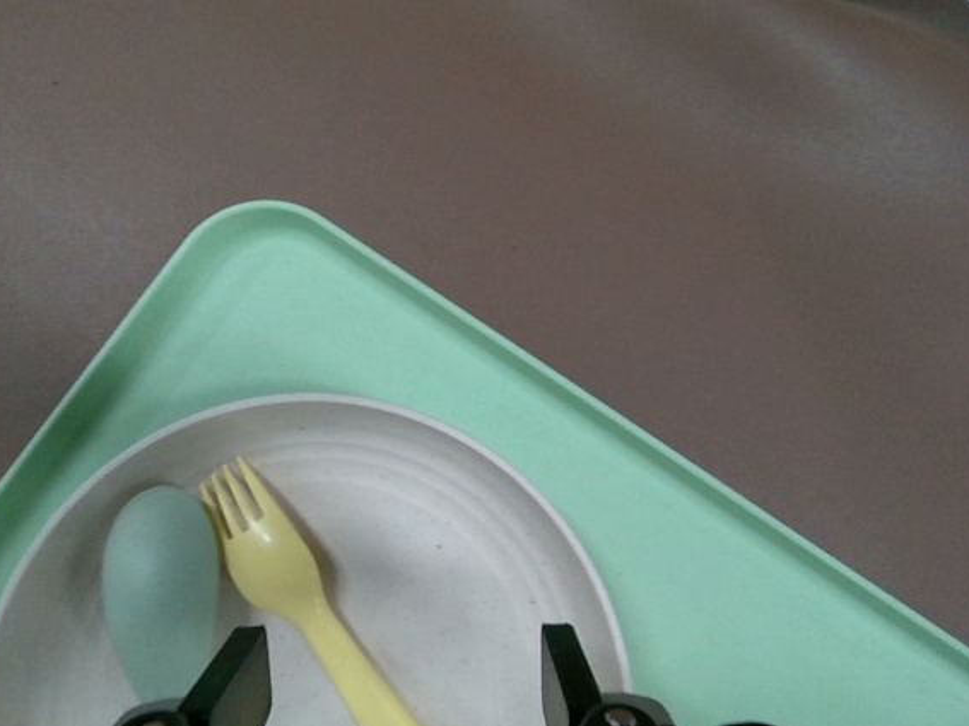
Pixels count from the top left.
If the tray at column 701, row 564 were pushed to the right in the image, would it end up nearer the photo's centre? no
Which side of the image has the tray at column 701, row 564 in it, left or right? right
